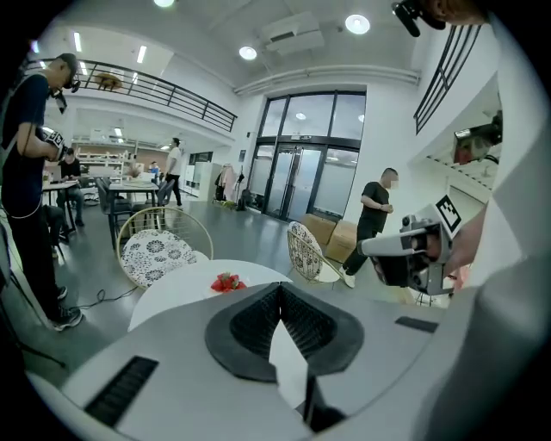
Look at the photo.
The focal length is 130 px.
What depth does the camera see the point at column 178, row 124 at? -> 2.75 meters
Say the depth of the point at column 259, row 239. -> 2.60 meters
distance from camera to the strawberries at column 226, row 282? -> 0.34 meters
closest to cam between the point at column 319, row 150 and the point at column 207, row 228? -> the point at column 207, row 228
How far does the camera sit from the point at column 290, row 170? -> 3.85 meters
